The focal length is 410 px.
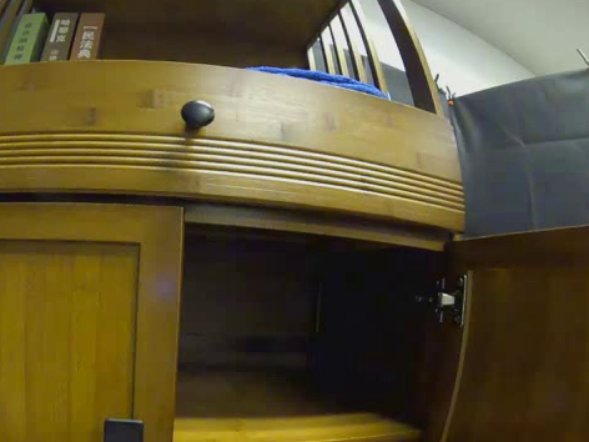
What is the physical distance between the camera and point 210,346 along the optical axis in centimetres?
64.6

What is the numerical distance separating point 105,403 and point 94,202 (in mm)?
192

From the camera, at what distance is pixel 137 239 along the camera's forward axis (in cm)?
29.8

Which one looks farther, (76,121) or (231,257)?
(231,257)

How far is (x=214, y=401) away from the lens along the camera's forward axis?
0.42m

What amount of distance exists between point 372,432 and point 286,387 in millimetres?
192

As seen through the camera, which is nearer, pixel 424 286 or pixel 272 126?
pixel 272 126

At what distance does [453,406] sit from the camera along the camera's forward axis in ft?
1.08

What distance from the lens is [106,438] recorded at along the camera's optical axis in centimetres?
22.6

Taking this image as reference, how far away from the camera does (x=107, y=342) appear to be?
0.28 m

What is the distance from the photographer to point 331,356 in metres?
0.61

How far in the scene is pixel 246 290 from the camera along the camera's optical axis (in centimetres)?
69.9

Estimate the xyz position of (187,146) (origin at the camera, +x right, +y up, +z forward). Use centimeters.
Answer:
(-8.6, 7.4, 32.8)

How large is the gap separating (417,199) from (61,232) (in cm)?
32.7

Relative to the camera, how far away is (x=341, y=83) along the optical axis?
493mm

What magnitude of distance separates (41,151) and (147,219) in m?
0.11

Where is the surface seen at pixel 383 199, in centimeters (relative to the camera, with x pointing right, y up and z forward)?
(8.6, 2.6, 37.7)

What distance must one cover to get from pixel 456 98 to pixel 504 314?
1.32 metres

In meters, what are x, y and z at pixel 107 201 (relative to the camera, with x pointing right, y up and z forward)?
(-0.148, 0.022, 0.299)

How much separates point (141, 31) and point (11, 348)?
80.9cm

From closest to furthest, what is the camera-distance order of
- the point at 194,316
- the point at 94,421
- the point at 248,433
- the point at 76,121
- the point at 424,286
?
the point at 94,421 → the point at 76,121 → the point at 248,433 → the point at 424,286 → the point at 194,316

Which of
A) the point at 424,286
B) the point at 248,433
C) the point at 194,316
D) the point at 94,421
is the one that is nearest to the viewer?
the point at 94,421

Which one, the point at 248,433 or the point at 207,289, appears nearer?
the point at 248,433
